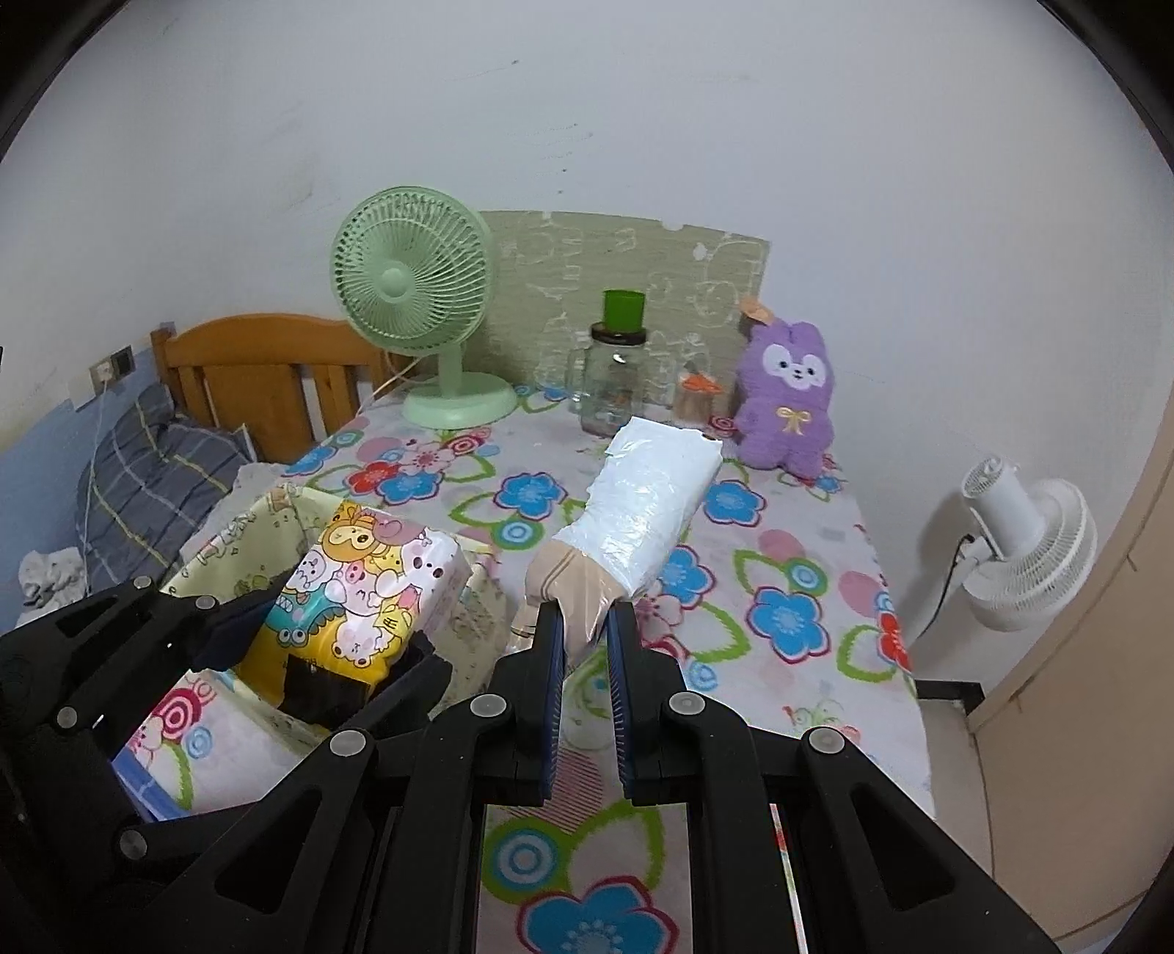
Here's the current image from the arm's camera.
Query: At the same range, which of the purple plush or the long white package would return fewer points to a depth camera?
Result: The long white package
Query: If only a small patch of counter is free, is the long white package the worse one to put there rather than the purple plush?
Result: No
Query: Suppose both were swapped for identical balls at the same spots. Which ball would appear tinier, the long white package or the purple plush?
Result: The purple plush
